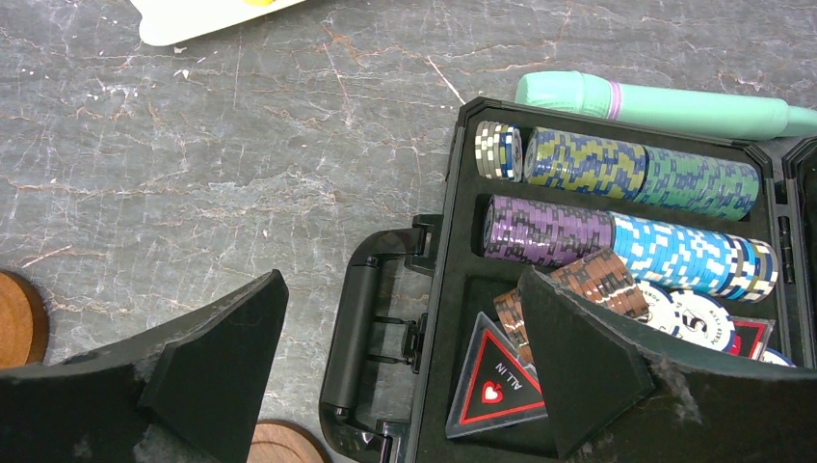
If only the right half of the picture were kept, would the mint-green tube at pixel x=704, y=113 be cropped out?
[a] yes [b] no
b
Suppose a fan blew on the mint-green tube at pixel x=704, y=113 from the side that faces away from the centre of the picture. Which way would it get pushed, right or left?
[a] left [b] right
a
